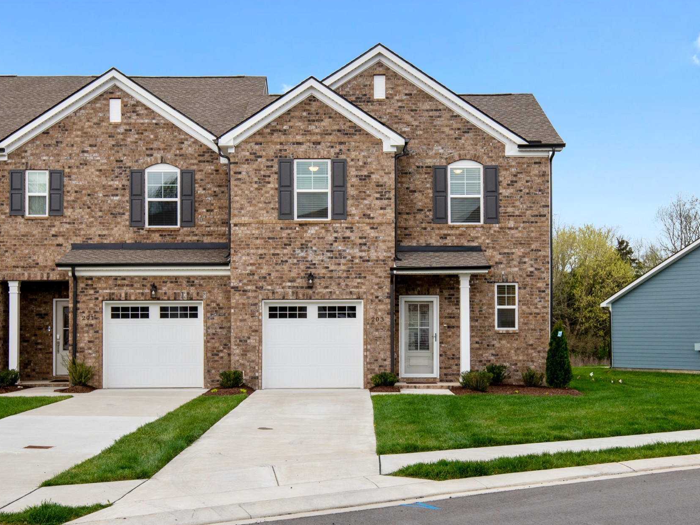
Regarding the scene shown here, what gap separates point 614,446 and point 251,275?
1029cm

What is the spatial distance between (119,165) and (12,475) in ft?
39.3

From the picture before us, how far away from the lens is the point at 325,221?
1887 centimetres

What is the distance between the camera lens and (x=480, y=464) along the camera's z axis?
31.6 ft

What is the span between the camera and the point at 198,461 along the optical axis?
1037 cm

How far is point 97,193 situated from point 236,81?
7.16 meters

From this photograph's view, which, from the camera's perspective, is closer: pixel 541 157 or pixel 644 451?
pixel 644 451

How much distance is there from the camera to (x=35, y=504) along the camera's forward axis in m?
8.13

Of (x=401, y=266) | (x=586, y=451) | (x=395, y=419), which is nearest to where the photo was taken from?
(x=586, y=451)

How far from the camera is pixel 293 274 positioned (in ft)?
61.9

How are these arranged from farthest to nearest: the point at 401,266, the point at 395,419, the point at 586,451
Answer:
the point at 401,266
the point at 395,419
the point at 586,451

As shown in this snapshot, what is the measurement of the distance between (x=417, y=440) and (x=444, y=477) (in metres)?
2.10

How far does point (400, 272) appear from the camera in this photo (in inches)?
748

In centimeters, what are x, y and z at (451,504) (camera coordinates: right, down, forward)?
(110, 261, 821)

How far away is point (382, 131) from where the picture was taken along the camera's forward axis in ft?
61.7

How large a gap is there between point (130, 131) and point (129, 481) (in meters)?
13.0

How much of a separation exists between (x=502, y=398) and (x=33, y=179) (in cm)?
1330

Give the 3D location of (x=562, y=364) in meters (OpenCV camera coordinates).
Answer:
(5.28, 2.53, 18.87)

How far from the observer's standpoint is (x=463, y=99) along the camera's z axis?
19957mm

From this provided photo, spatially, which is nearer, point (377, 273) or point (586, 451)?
point (586, 451)

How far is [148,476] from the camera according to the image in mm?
9459

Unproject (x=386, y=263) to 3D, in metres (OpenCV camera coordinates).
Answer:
(0.90, 0.04, 18.80)

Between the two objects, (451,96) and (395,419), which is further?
(451,96)
